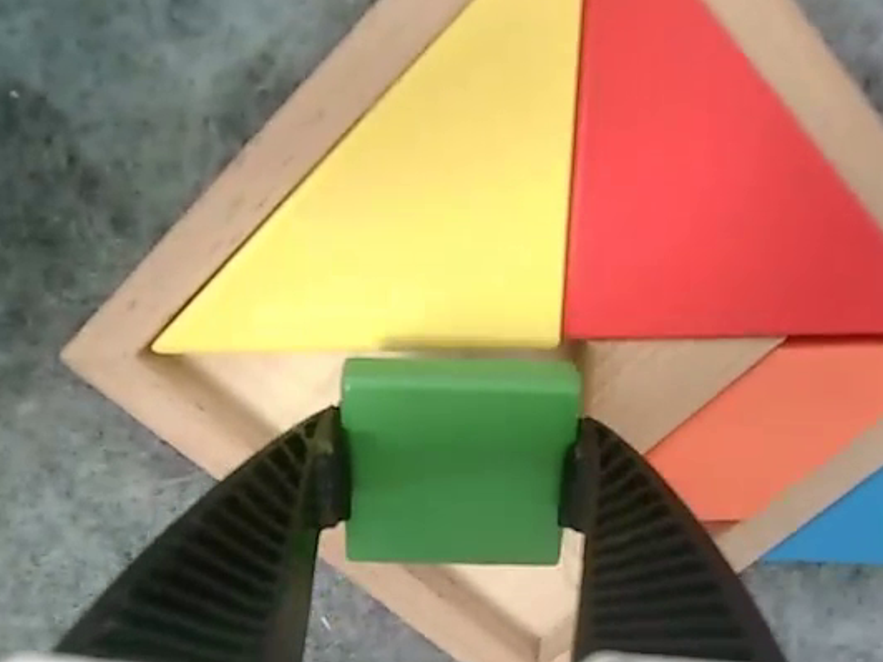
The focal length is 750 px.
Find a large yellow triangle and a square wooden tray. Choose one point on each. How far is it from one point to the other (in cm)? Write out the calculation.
Large yellow triangle: pixel (427, 234), depth ≈ 12.1 cm
Square wooden tray: pixel (120, 354), depth ≈ 12.9 cm
Difference in the image plane ≈ 5.6 cm
Depth difference = 12.9 - 12.1 = 0.8 cm
Total distance = √(difference in the image plane² + depth difference²) = √(5.6² + 0.8²) = 5.7 cm
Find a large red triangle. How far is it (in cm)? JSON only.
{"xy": [699, 204], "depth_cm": 12.0}
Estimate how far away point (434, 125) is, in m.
0.115
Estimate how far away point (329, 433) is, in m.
0.114
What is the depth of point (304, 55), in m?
0.120
